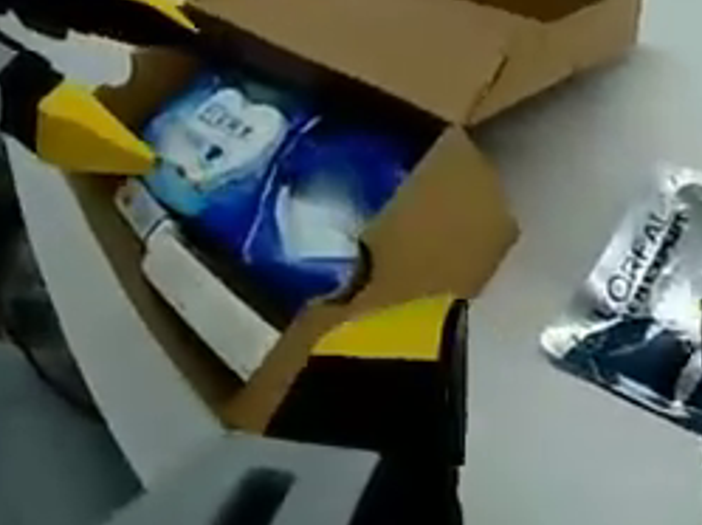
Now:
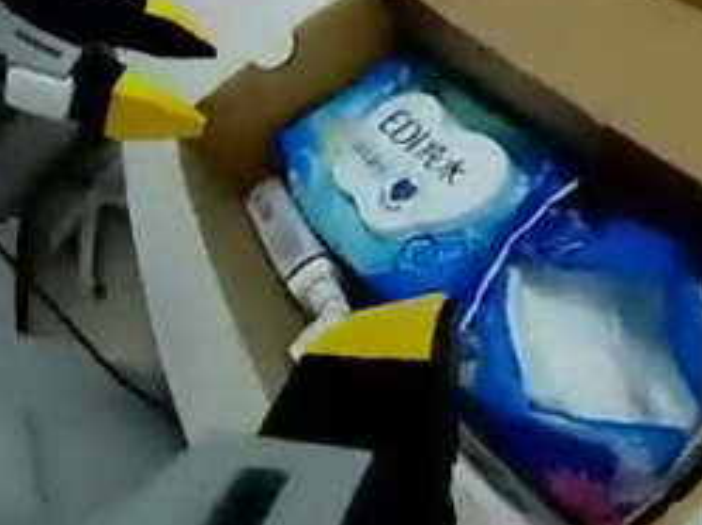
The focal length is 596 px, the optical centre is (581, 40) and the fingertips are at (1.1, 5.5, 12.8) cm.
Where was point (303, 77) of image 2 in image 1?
[143, 91]
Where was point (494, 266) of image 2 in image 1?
[268, 184]
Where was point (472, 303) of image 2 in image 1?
[257, 213]
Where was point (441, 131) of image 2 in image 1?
[240, 110]
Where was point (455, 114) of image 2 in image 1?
[249, 96]
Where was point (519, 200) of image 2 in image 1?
[283, 138]
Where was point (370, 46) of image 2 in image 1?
[191, 62]
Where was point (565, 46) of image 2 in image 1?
[317, 29]
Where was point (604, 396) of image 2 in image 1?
[334, 247]
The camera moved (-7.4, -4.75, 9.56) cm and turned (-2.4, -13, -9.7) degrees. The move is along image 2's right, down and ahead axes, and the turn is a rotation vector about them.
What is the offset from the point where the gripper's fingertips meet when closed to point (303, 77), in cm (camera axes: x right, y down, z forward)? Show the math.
Match in image 1: (143, 91)
Lens distortion: too large to triangulate
Estimated depth: about 31.5 cm
Right of the camera: about -16.0 cm
Down from the camera: about 2.1 cm
Offset = (right, down, depth) - fingertips = (-16.0, 2.1, 31.5) - (1.1, 5.5, 12.8) = (-17.1, -3.4, 18.7) cm
Between the fingers? no
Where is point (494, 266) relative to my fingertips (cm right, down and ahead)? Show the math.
Match in image 1: (268, 184)
Lens distortion: significant, but it mostly cancels in the depth
Without the rotation = (268, 184) rotated by (2.4, 13, 9.7) degrees = (410, 108)
Disparity in y = 108 - 266 = -158 px
Pixels from centre = 108 - 40 = 68 px
Depth = (focal length * move down - pixels from centre * move ahead) / disparity = (596 * (-4.75) - 68 * 9.56) / (-158) = (-2831 - 650.08) / (-158) = -3481.08 / (-158) = 22.0 cm
Right of the camera: about -3.4 cm
Down from the camera: about 8.9 cm
Offset = (right, down, depth) - fingertips = (-3.4, 8.9, 22.0) - (1.1, 5.5, 12.8) = (-4.5, 3.4, 9.2) cm
Between the fingers? no
